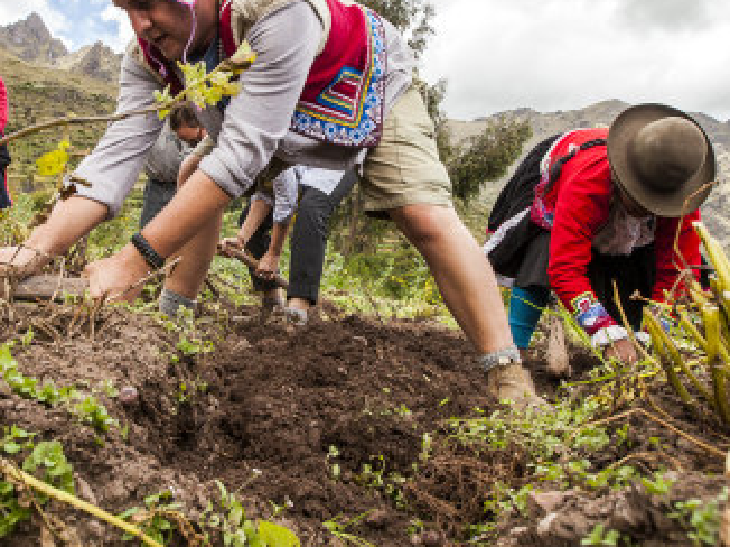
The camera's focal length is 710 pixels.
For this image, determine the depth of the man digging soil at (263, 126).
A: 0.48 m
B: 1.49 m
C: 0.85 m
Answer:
B
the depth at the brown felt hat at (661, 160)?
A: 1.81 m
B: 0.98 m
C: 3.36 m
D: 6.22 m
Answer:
A
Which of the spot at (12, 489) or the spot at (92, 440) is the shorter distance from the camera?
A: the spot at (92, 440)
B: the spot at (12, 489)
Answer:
B
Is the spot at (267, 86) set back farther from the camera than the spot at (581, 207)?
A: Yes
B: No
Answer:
B
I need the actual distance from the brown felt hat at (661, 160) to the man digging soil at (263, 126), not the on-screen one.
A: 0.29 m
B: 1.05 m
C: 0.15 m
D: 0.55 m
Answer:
B
